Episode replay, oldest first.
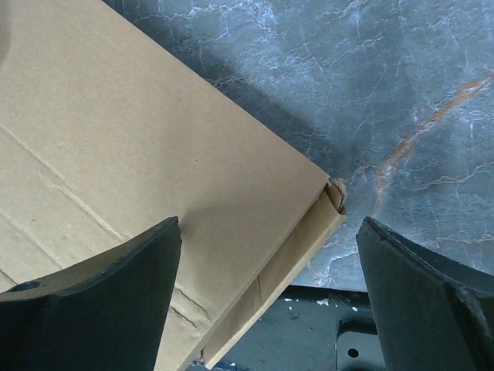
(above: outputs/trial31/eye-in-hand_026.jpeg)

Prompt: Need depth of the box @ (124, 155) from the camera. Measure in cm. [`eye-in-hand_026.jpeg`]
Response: 16.1 cm

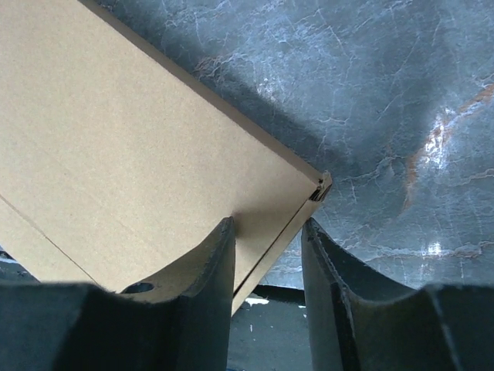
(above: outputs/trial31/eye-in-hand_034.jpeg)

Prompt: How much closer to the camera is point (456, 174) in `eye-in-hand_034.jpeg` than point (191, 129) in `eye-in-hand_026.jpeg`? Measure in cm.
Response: 2.4 cm

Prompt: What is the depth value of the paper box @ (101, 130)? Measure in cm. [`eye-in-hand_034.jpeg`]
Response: 17.1 cm

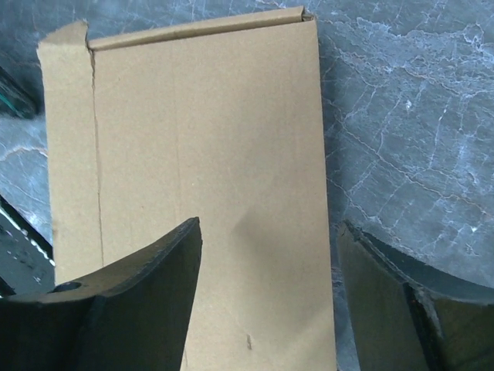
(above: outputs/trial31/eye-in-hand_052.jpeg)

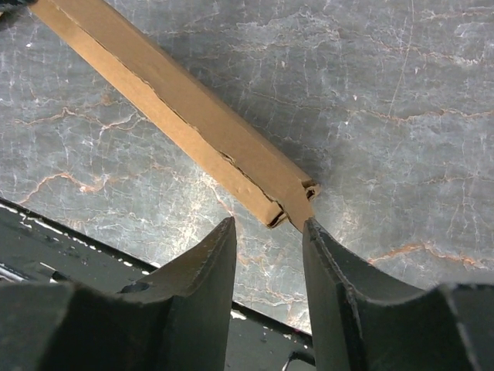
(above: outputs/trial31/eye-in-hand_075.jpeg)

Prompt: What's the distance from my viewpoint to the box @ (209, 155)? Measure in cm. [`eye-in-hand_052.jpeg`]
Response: 18.3 cm

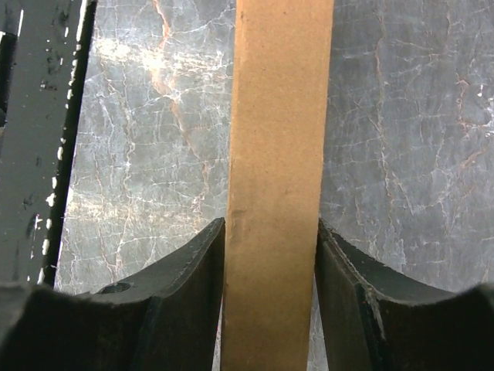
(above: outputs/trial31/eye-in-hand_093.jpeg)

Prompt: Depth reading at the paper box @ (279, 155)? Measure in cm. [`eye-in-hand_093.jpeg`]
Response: 10.5 cm

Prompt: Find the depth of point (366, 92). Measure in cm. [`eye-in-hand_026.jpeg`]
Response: 16.3 cm

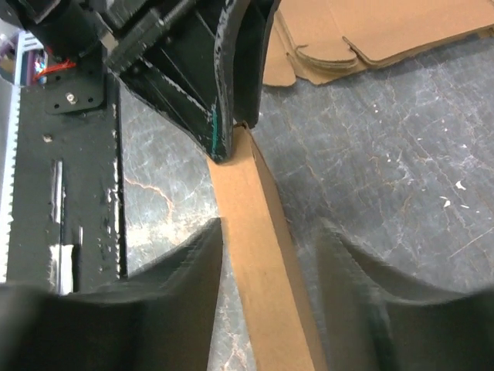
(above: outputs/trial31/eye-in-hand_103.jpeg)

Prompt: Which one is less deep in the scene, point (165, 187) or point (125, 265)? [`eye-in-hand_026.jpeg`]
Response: Point (125, 265)

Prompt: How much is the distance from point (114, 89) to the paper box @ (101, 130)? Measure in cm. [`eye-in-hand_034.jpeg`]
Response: 2.2 cm

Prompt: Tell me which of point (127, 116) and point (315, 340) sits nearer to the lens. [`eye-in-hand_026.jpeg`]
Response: Point (127, 116)

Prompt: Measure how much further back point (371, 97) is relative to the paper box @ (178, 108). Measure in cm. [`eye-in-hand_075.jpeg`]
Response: 11.5 cm

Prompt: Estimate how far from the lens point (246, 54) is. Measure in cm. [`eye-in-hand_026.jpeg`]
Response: 18.0 cm

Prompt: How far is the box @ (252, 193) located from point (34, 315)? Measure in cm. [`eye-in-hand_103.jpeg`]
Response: 17.7 cm

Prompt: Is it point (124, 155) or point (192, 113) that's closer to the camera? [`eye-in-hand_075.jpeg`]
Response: Point (192, 113)

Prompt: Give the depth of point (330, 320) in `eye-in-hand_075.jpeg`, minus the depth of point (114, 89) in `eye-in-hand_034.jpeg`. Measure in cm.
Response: -8.2 cm

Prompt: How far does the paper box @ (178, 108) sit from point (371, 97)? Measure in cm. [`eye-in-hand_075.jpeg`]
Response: 19.1 cm

